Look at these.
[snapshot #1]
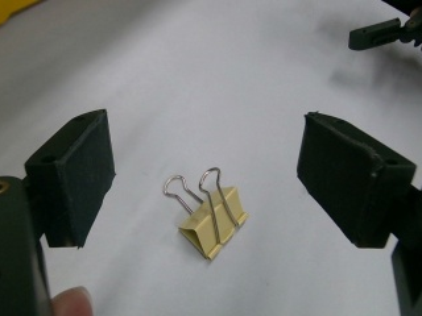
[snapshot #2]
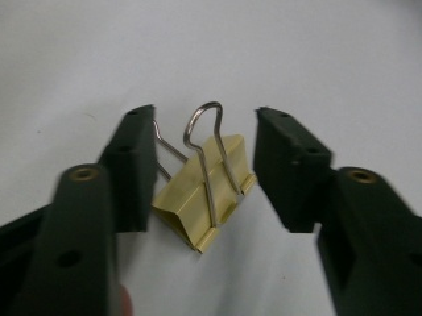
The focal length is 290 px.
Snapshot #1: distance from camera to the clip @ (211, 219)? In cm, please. 17.5 centimeters
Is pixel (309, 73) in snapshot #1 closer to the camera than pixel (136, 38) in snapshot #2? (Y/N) N
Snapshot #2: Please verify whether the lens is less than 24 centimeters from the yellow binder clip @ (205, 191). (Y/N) Y
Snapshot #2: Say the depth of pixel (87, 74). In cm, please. 11.7 centimeters
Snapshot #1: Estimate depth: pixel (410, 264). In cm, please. 7.4 centimeters
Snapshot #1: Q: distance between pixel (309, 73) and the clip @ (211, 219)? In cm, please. 21.1 centimeters
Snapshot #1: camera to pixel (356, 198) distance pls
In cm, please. 8.7 centimeters
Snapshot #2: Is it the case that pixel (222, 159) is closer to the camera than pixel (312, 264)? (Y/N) Y
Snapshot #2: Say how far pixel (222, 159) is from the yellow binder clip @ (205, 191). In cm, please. 1.4 centimeters
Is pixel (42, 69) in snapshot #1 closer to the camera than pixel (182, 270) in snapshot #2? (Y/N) N
